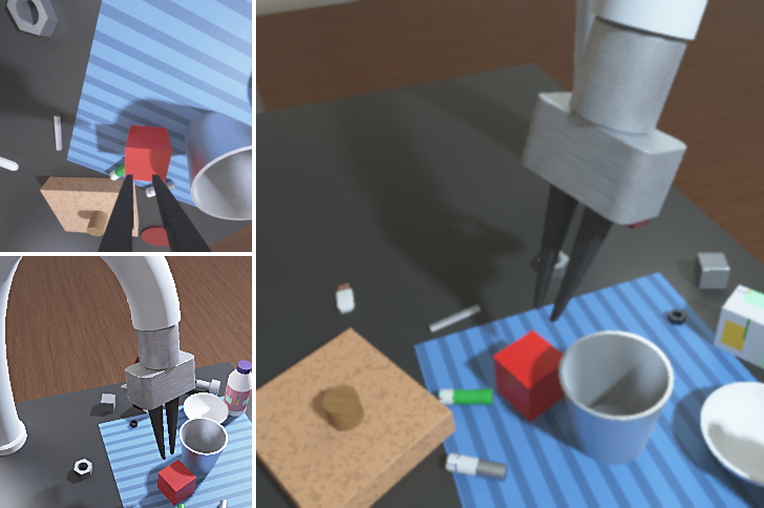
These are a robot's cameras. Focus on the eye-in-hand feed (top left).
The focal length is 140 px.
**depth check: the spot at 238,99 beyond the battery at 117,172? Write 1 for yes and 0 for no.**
0

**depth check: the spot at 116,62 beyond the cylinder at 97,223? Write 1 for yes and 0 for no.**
0

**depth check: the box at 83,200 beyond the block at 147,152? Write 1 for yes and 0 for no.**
1

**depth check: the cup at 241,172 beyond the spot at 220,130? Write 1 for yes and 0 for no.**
1

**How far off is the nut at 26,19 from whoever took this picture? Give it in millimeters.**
137 millimeters

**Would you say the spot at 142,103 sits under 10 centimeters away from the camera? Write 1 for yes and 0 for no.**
0

